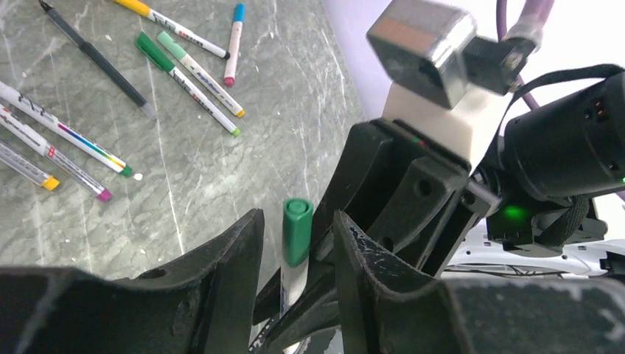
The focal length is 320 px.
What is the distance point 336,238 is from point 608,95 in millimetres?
153

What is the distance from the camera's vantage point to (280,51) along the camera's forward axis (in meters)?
0.49

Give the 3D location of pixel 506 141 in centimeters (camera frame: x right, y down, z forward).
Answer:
(11.9, -2.3, 19.3)

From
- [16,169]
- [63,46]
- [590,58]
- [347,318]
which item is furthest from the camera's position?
[590,58]

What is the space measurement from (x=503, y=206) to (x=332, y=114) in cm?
37.9

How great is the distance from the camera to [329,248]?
0.17m

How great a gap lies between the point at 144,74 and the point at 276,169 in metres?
0.20

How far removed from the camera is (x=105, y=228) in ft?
0.87

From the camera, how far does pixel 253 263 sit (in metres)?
0.12

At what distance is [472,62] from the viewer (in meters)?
0.13

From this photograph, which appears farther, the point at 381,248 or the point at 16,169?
the point at 16,169

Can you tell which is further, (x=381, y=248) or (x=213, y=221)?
(x=213, y=221)

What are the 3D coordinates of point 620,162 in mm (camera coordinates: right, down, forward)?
(148, -8, 151)

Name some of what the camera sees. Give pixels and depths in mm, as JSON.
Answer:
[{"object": "loose pens", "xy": [191, 70], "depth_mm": 350}]

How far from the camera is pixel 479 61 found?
0.12 m

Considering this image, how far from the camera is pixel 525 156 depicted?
0.600 feet

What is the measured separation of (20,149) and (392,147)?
0.867 ft

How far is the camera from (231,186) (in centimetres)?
37.6
